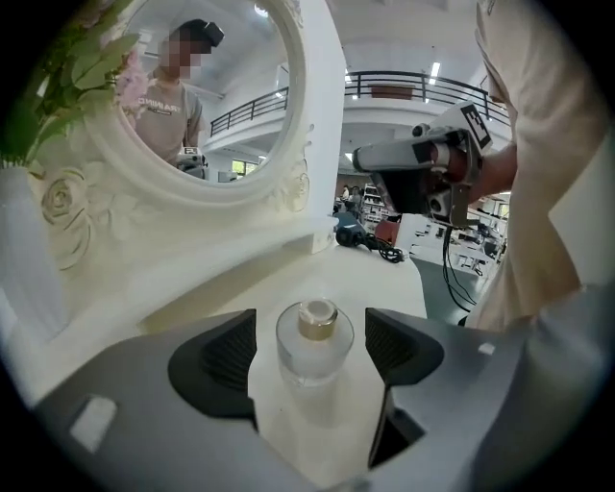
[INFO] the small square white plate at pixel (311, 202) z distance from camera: not visible
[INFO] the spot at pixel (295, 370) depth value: 4.0 inches
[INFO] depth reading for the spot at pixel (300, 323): 4.1 inches
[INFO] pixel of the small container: (312, 339)
